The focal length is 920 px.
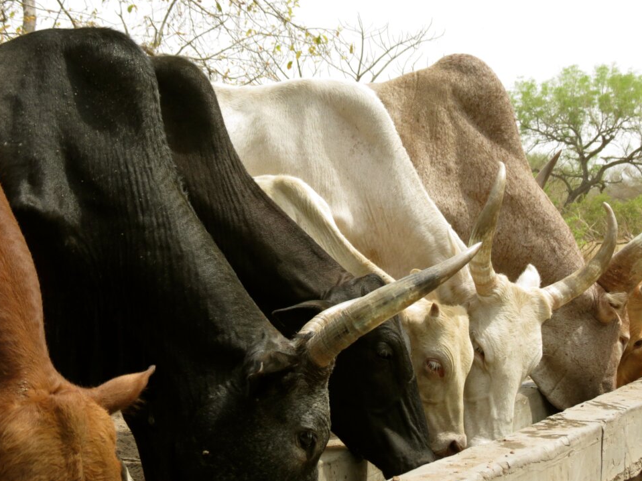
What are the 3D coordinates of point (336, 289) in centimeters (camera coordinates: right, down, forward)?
(7, 23, 434)

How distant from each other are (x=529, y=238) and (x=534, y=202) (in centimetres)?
31

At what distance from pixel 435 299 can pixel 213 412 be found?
7.10ft

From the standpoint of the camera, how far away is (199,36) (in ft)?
33.8

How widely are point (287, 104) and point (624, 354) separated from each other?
3.28 m

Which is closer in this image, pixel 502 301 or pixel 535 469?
pixel 535 469

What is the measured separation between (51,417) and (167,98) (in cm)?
262

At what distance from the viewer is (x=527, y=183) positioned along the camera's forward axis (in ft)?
23.7

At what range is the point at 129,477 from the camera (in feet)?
15.7

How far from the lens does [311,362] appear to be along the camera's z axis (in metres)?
3.45

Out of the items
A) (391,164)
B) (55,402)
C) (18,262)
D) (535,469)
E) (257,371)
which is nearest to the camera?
(55,402)

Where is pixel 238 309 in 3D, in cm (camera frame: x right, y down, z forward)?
(-33, 27, 366)

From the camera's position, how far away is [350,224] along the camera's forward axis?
19.9 ft

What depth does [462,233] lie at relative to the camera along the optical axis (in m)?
6.93

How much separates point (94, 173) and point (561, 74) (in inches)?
1088

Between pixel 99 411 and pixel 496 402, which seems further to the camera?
pixel 496 402

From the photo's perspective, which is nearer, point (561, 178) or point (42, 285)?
point (42, 285)

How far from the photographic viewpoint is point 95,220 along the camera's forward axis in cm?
387

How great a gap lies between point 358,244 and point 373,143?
0.74 metres

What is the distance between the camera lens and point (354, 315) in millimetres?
3397

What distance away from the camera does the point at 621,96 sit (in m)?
28.1

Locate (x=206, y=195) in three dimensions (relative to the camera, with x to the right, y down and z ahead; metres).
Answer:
(-0.56, -0.22, 4.49)

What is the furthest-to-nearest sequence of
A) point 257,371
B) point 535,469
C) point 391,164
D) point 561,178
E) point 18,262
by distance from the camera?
point 561,178, point 391,164, point 535,469, point 257,371, point 18,262
